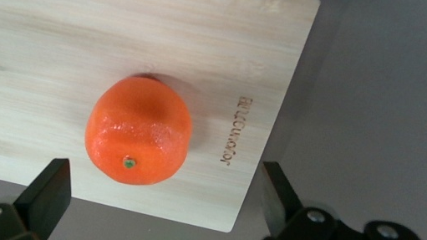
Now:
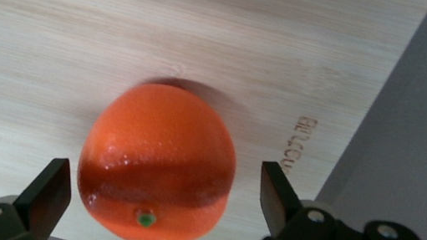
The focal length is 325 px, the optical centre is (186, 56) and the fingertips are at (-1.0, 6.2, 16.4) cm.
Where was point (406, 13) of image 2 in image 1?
[299, 23]
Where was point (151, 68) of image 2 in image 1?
[133, 66]
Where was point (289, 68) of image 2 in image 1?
[227, 63]
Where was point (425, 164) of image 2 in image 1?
[342, 129]
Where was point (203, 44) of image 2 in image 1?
[167, 49]
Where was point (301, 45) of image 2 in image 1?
[233, 47]
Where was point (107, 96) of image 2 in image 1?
[104, 87]
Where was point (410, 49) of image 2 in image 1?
[308, 47]
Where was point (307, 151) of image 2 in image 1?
[249, 122]
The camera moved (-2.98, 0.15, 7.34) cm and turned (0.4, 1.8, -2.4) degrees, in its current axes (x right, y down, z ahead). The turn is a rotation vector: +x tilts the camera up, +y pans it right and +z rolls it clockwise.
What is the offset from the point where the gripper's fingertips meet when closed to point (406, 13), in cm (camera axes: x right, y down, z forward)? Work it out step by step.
Same point in image 1: (299, 23)
Lens distortion: small
Corrected for the turn = (299, 23) rotated by (-0.4, -1.8, 2.4) degrees = (289, 30)
Shift in x = 289 - 406 = -117 px
Pixels from centre = 289 - 186 = 103 px
Depth = (focal length * move right - pixels from centre * move ahead) / shift = (325 * (-2.98) - 103 * 7.34) / (-117) = (-968.5 - 756.02) / (-117) = -1724.52 / (-117) = 14.7 cm
Right of the camera ~ 10.1 cm
Down from the camera ~ -1.9 cm
From the fingertips = (right, down, depth) - fingertips = (10.1, -1.9, 14.7) - (-1.0, 6.2, 16.4) = (11.1, -8.1, -1.7) cm
Between the fingers? no
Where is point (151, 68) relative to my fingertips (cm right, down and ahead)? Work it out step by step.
Same point in image 1: (133, 66)
Lens distortion: small
Corrected for the turn = (133, 66) rotated by (-0.4, -1.8, 2.4) degrees = (122, 66)
Shift in x = 122 - 151 = -29 px
Pixels from centre = 122 - 186 = -64 px
Depth = (focal length * move right - pixels from centre * move ahead) / shift = (325 * (-2.98) - (-64) * 7.34) / (-29) = (-968.5 - (-469.76)) / (-29) = -498.74 / (-29) = 17.2 cm
Right of the camera = (x - centre x) * depth / focal length = (151 - 186) * 17.2 / 325 = -1.9 cm
Down from the camera = (y - centre y) * depth / focal length = (68 - 56) * 17.2 / 325 = 0.6 cm
From the fingertips = (right, down, depth) - fingertips = (-1.9, 0.6, 17.2) - (-1.0, 6.2, 16.4) = (-0.9, -5.6, 0.8) cm
Between the fingers? no
